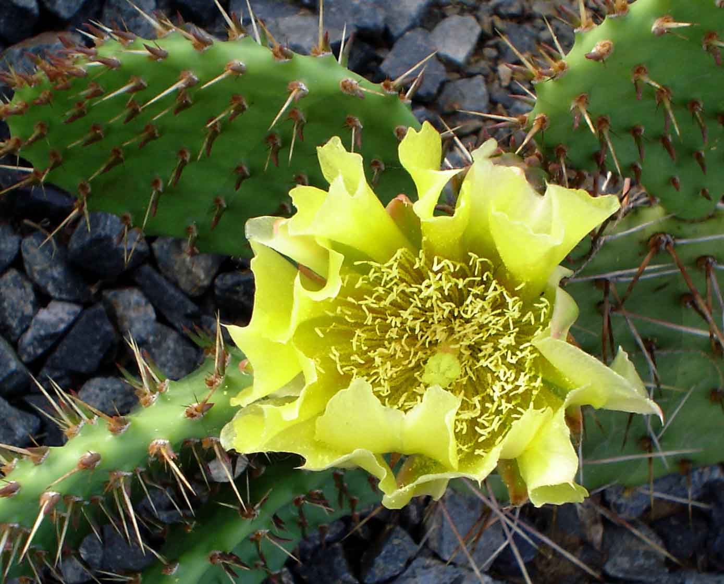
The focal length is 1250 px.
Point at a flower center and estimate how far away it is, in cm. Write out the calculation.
Location: (441, 340)
Edge pixels: (341, 291), (541, 386)
Size in the image = √((541 - 341)² + (386 - 291)²) = 221 px
True size ≈ 4.2 cm
Distance = focal length × true size / size in the image = 1250 × 4.2 / 221 = 23.8 cm
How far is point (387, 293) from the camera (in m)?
0.238
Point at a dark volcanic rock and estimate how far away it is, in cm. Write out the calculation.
Location: (106, 246)
Edge pixels: (70, 239), (148, 252)
Size in the image = √((148 - 70)² + (252 - 239)²) = 79 px
True size ≈ 2.0 cm
Distance = focal length × true size / size in the image = 1250 × 2.0 / 79 = 31.6 cm
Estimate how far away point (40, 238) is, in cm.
32.7
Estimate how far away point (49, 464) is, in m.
0.232
